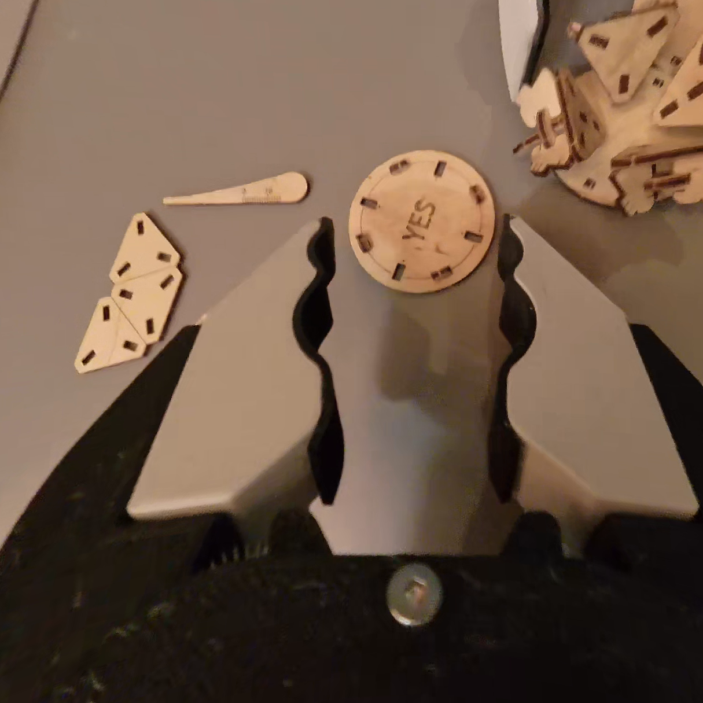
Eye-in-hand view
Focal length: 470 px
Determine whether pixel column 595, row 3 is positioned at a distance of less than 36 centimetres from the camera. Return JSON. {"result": true}
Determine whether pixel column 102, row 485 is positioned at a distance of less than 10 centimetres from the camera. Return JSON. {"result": true}
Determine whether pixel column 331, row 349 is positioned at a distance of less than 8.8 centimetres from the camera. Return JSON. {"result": false}
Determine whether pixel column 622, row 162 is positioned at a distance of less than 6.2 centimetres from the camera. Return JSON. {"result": false}
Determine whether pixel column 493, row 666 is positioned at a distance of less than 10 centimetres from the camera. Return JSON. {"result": true}
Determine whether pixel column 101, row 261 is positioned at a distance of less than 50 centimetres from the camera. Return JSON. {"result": true}
